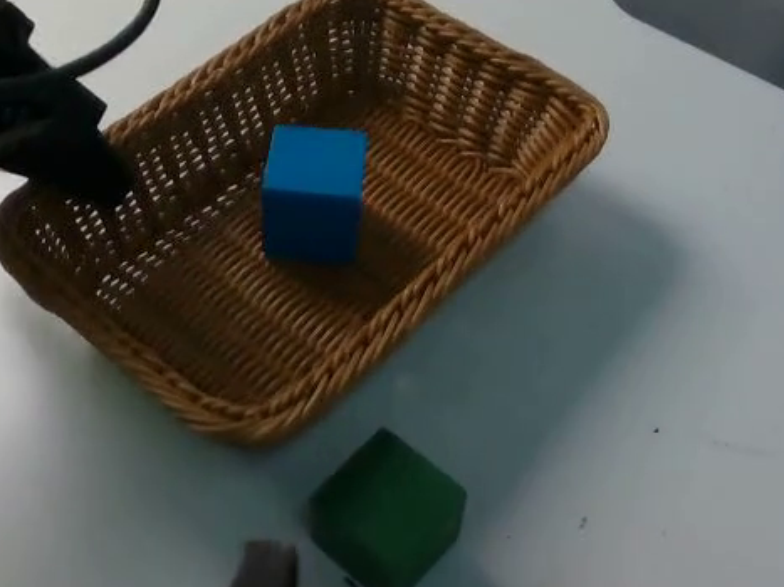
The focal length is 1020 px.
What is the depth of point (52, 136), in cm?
44.8
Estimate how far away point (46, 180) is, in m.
0.490
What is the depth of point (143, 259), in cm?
58.7
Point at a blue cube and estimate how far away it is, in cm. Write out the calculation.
Position in the image: (314, 170)
Edge pixels: (306, 260), (317, 130)
Size in the image = √((317 - 306)² + (260 - 130)²) = 130 px
Real size ≈ 7.1 cm
Depth = focal length · real size / size in the image = 1020 · 7.1 / 130 = 55.7 cm
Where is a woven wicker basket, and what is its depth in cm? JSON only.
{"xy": [247, 344], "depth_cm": 54.8}
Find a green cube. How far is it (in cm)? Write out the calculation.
Position in the image: (386, 514)
Edge pixels: (342, 565), (432, 464)
Size in the image = √((432 - 342)² + (565 - 464)²) = 135 px
Real size ≈ 6.4 cm
Depth = focal length · real size / size in the image = 1020 · 6.4 / 135 = 48.4 cm
